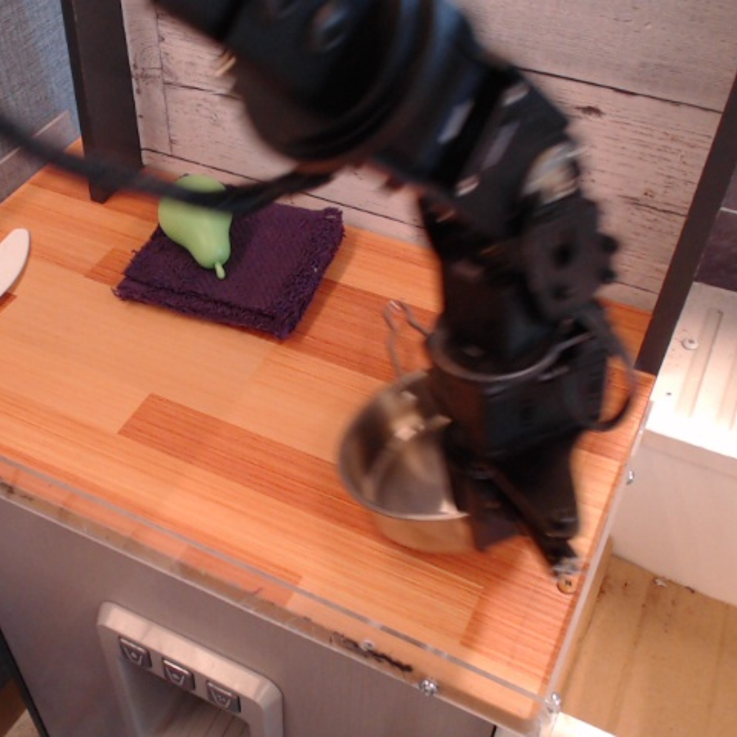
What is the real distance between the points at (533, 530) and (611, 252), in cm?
10.0
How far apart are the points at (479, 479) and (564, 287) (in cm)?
8.9
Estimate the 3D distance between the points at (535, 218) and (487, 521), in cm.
13.7
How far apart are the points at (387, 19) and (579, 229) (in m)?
0.110
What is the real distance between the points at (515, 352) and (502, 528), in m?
0.103
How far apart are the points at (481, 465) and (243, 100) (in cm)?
21.6
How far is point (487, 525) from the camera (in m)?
0.340
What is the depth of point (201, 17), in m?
0.154
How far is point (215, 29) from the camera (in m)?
0.154
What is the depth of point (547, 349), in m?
0.287
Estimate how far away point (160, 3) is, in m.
0.160
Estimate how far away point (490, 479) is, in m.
0.329
